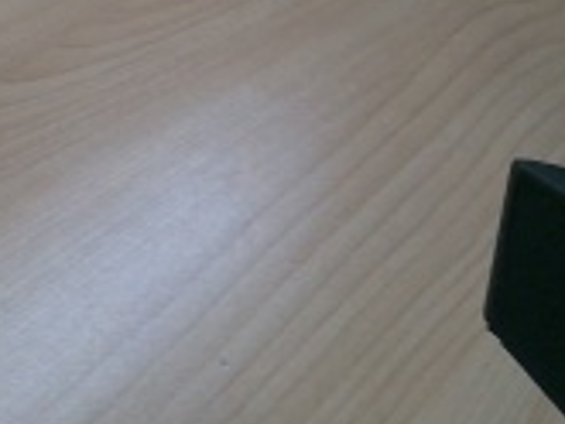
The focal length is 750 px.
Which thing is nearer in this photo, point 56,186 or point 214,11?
point 56,186

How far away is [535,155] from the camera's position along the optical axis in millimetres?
313

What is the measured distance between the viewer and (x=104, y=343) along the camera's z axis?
223 millimetres

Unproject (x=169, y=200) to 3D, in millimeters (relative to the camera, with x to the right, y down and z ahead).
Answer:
(-39, -4, 255)

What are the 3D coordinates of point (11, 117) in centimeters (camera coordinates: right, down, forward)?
(-9.6, -3.3, 25.3)

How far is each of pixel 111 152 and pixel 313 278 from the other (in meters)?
0.081

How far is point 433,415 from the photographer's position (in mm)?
244

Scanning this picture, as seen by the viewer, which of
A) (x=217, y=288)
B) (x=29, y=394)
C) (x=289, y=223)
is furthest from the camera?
(x=289, y=223)

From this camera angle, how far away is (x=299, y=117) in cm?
29.0

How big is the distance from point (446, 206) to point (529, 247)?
0.190 metres

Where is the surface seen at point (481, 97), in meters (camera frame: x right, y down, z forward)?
(0.077, -0.047, 0.322)

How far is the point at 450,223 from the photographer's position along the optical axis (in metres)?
0.284

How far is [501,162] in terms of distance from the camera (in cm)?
30.7

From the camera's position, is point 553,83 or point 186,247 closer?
point 186,247

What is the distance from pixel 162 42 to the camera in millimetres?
291

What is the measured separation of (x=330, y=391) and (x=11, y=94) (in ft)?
0.488

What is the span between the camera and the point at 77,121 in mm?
261

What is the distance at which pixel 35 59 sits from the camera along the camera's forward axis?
26.9 cm

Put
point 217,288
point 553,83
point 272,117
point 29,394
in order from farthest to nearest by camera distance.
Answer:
point 553,83
point 272,117
point 217,288
point 29,394

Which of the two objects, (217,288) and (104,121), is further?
(104,121)

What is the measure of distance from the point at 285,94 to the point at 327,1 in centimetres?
6.0

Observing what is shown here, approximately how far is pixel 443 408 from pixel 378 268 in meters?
0.047

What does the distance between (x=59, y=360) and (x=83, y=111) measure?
0.310ft
